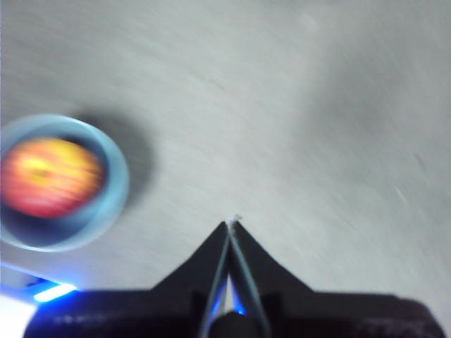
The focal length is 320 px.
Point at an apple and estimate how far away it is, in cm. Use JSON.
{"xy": [51, 175], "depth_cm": 27.3}
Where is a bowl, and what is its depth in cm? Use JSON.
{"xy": [71, 232], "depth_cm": 30.4}
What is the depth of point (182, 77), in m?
0.353
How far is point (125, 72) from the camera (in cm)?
34.9
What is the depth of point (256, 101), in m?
0.358
